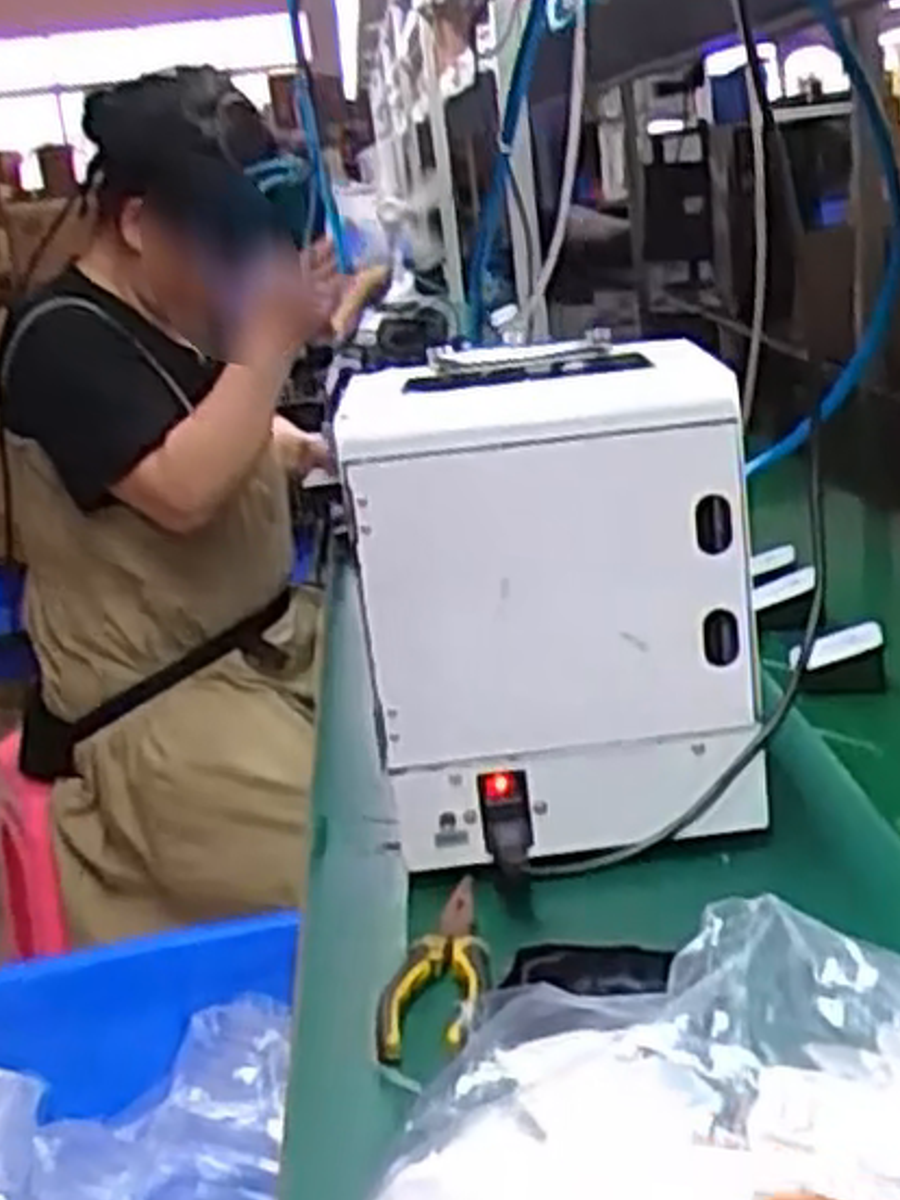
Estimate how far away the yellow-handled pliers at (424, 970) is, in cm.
70.9
